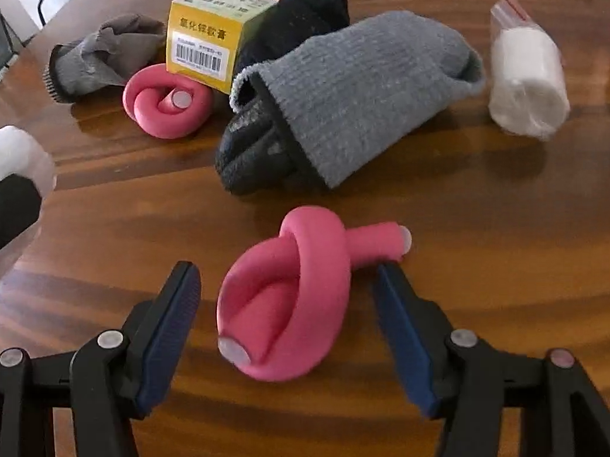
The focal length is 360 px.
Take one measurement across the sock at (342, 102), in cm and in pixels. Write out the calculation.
Physical size ≈ 5.3 cm
Opposite edges: (312, 38), (370, 160)
Size in pixels = √((370 - 312)² + (160 - 38)²) = 135 px
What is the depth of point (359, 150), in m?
0.13
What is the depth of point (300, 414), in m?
0.10
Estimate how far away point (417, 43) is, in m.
0.13
